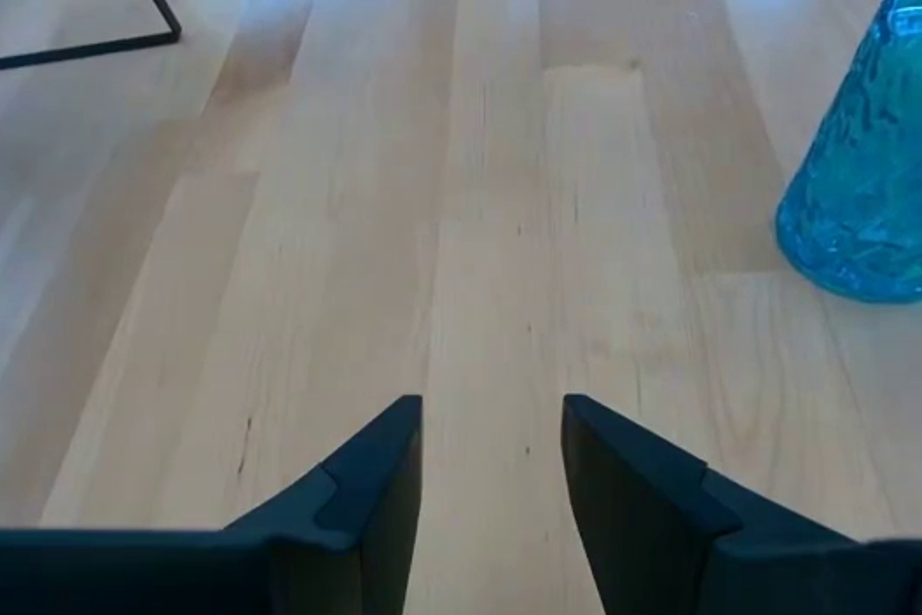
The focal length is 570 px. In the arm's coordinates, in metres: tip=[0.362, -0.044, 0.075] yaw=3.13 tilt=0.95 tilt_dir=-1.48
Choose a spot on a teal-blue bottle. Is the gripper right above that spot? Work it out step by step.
Teal-blue bottle: at (898, 165)
Spot straight below the gripper: (508, 521)
Error right in the picture: about 0.114 m
Error up in the picture: about 0.075 m
Picture right, in the arm's axes = (cos(yaw), sin(yaw)) = (cos(3.13), sin(3.13)) = (-1.000, 0.012)
Picture up, in the arm's axes = (-sin(yaw), cos(yaw)) = (-0.012, -1.000)
Move = error right * picture right + error up * picture up = 0.114 * (-1.000, 0.012) + 0.075 * (-0.012, -1.000) = (-0.115, -0.074) m
New position = tip + move = (0.362, -0.044) + (-0.115, -0.074) = (0.247, -0.118) m
Distance to move = sqrt((-0.115)^2 + (-0.074)^2) = 0.137 m
Lined up (within 0.02 m)? 0.137 >= 0.02, so no
